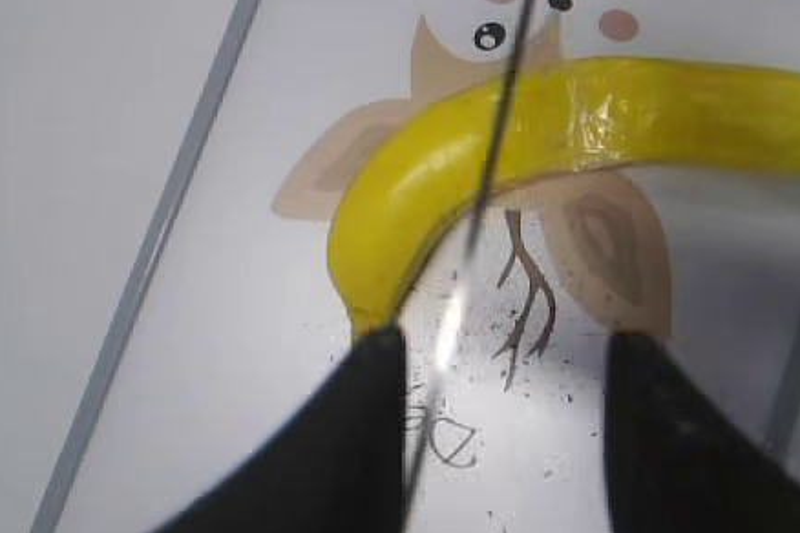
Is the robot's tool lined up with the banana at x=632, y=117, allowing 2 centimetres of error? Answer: no
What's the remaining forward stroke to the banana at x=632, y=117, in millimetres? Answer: 154 millimetres
